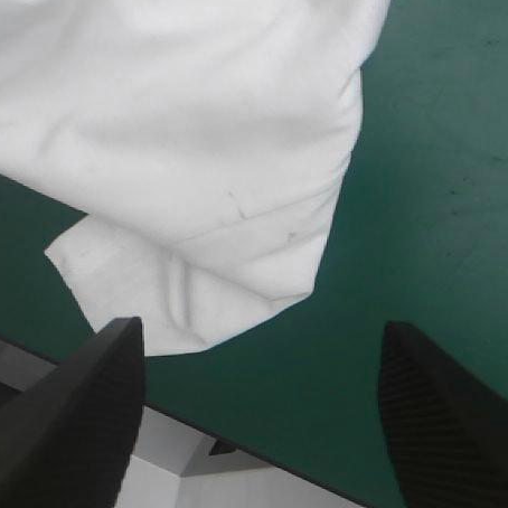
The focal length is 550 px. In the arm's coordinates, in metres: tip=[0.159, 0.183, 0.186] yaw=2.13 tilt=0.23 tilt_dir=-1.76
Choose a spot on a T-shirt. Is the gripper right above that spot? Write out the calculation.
T-shirt: at (179, 115)
Spot straight below the gripper: (300, 246)
Error right in the picture ≈ -0.045 m
Error up in the picture ≈ 0.049 m
Picture right, in the arm's axes = (cos(yaw), sin(yaw)) = (cos(2.13), sin(2.13)) = (-0.531, 0.848)
Picture up, in the arm's axes = (-sin(yaw), cos(yaw)) = (-0.848, -0.531)
Move = error right · picture right + error up · picture up = -0.045 · (-0.531, 0.848) + 0.049 · (-0.848, -0.531) = (-0.018, -0.064) m
Goal = tip + move = (0.159, 0.183) + (-0.018, -0.064) = (0.141, 0.119) m
Distance to move = √((-0.018)² + (-0.064)²) = 0.066 m
Lined up (within 0.02 m)? 0.066 ≥ 0.02, so no
